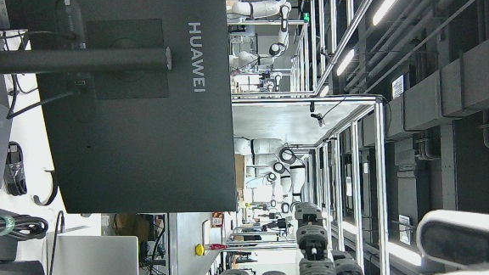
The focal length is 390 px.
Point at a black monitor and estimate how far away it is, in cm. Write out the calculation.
Location: (140, 140)
Edges: (40, 91), (229, 91)
Span in the image = 229 - 40 = 189 px
Physical span ≈ 31.6 cm
Distance = focal length × physical span / span in the image = 390 × 31.6 / 189 = 65.2 cm
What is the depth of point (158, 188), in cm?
70.4
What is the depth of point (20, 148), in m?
0.691
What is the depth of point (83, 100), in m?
0.659
